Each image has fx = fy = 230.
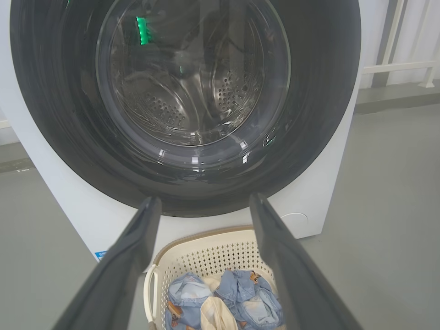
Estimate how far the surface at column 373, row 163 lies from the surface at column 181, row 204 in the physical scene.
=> 32.2 inches
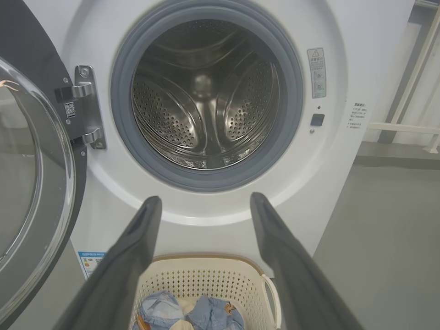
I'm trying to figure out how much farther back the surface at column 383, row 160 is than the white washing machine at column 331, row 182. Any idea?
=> 33.2 inches
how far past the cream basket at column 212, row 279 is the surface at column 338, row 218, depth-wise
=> 12.7 inches
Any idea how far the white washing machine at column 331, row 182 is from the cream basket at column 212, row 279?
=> 13.8 inches
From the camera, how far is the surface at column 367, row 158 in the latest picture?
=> 50.7 inches
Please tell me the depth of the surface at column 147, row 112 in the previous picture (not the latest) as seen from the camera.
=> 15.7 inches
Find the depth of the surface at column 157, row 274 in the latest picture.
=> 20.5 inches
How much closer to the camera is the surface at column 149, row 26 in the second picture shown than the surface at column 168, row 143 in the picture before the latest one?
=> 4.6 inches
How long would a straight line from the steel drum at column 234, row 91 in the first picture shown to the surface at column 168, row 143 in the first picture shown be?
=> 6.1 inches
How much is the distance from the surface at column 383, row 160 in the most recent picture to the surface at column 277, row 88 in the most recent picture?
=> 49.0 inches
